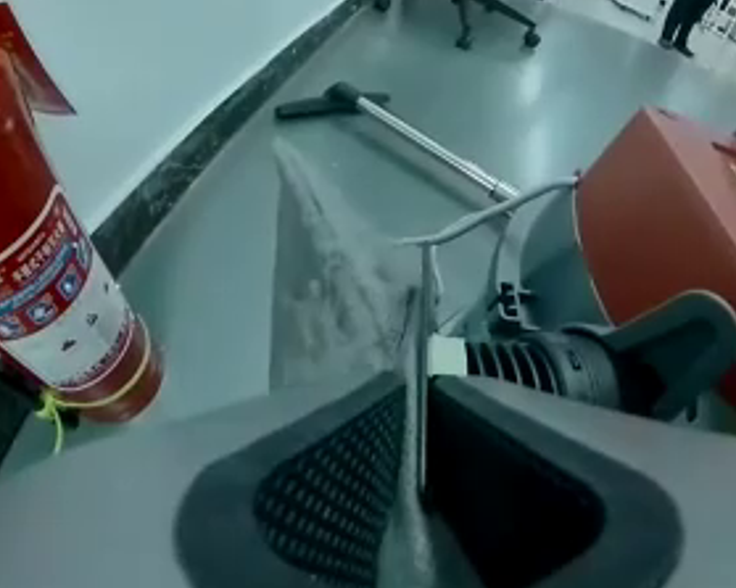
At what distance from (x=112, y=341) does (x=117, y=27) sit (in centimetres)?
34.2

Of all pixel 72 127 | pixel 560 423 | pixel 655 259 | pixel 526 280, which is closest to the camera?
pixel 560 423

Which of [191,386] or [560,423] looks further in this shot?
[191,386]

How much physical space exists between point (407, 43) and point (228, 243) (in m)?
0.958

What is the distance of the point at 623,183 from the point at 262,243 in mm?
527

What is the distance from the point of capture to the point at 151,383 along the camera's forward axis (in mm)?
449

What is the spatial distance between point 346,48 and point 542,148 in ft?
2.090

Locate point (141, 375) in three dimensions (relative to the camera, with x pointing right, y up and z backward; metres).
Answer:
(-0.244, -0.096, -0.421)

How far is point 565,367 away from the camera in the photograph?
0.131 meters

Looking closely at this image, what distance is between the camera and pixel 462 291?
0.609 metres

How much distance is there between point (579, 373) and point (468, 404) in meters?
0.061

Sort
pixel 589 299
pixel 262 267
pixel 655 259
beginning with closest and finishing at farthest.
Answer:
pixel 655 259
pixel 589 299
pixel 262 267

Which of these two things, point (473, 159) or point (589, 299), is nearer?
point (589, 299)

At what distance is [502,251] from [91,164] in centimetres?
47.4

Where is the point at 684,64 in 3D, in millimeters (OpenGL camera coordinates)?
(2056, 1381, -1801)

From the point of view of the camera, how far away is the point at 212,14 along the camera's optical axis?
0.504 metres

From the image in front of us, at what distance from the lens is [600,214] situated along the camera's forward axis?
0.174 metres

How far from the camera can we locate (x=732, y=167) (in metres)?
0.143

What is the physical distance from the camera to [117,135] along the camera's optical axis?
444mm

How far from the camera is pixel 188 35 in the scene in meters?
0.478

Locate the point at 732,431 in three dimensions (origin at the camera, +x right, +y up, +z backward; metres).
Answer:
(0.137, -0.063, -0.122)

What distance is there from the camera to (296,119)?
77.6 cm

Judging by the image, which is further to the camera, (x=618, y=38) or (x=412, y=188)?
(x=618, y=38)
